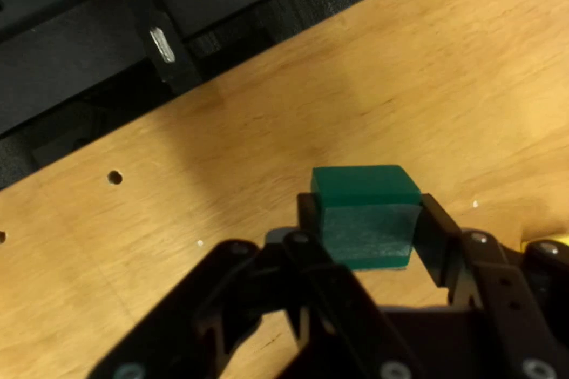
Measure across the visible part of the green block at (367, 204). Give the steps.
Real size ≈ 4.6 cm
Edge pixels: (366, 166), (369, 269)
Size in the image = √((369 - 366)² + (269 - 166)²) = 103 px
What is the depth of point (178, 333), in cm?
8.5
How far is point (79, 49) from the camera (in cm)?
24.1
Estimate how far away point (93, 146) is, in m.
0.25
